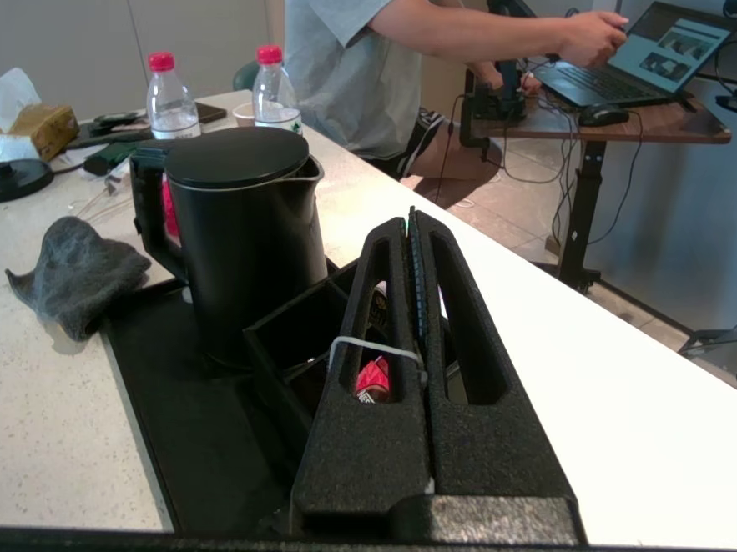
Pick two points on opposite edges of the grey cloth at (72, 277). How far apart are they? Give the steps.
Physical size ≈ 11.3 cm
Edge pixels: (37, 314), (108, 240)
Apparent size = √((108 − 37)² + (314 − 240)²) = 103 px
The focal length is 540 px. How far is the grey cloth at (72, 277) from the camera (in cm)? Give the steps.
Depth = focal length × physical size / apparent size = 540 × 11.3 / 103 = 59.2 cm
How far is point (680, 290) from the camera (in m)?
1.626
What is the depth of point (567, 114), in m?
1.190
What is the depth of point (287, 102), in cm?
73.2
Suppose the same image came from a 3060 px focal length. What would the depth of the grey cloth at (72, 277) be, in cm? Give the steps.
Depth = focal length × physical size / apparent size = 3060 × 11.3 / 103 = 335.7 cm
